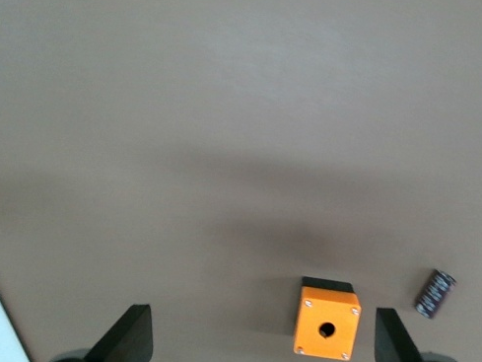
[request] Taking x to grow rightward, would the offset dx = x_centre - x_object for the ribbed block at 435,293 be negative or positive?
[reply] negative
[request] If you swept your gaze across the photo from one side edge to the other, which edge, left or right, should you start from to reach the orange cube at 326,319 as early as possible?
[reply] right
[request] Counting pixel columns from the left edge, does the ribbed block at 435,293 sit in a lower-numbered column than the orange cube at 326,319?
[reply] no
